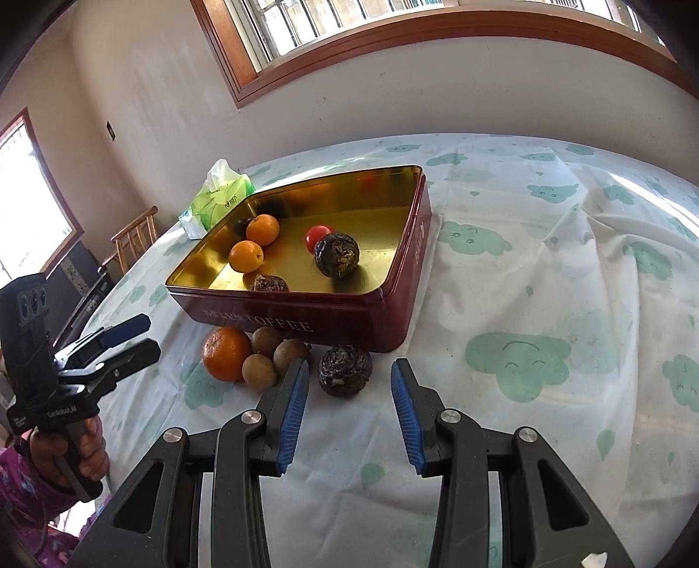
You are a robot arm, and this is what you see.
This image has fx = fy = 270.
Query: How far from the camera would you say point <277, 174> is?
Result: ~0.551 meters
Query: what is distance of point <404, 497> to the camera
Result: ~0.101 meters
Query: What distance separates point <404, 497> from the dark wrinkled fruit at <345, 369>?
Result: ~0.074 meters
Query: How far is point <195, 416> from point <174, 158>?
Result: ~1.630 meters
